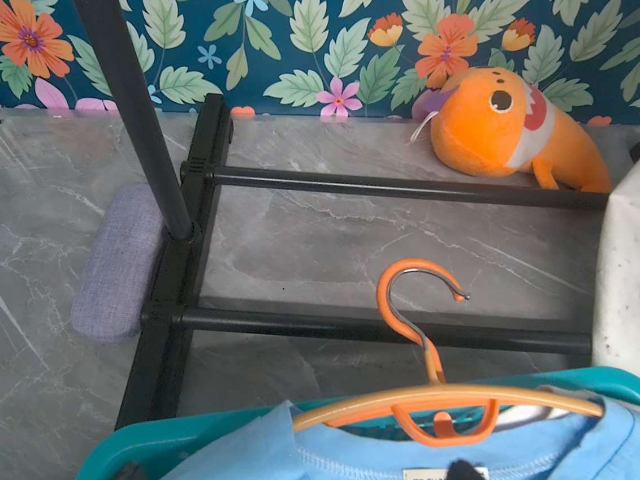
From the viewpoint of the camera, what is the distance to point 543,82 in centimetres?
50.8

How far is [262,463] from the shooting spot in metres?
0.178

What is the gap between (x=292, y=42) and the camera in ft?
1.490

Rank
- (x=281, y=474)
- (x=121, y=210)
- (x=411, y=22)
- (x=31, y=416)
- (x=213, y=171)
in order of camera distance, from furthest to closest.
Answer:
(x=411, y=22) > (x=213, y=171) > (x=121, y=210) > (x=31, y=416) > (x=281, y=474)

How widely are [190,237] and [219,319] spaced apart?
84mm

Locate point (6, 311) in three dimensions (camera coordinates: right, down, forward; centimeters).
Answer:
(-29.3, 6.3, 33.5)

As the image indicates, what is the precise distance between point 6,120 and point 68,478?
425 mm

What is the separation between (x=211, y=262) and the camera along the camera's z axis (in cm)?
38.1

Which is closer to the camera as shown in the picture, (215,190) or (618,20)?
(215,190)

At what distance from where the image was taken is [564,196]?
425 mm

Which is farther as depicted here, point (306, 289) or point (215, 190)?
point (215, 190)

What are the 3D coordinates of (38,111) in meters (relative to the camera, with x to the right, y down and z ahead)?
(-0.367, -0.156, 0.485)

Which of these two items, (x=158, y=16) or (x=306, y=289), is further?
(x=158, y=16)

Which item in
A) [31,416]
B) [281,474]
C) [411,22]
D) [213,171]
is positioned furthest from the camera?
[411,22]

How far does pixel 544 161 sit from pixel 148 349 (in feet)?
1.435

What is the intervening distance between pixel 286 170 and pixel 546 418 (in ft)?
1.116

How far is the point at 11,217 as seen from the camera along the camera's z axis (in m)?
0.392

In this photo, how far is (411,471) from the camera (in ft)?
0.681

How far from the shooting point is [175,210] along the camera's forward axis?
0.311m

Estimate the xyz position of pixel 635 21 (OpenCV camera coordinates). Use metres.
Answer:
(0.351, -0.227, 0.458)

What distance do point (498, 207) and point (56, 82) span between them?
1.828 ft

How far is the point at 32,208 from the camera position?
0.401 metres

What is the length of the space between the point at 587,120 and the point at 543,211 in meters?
0.192
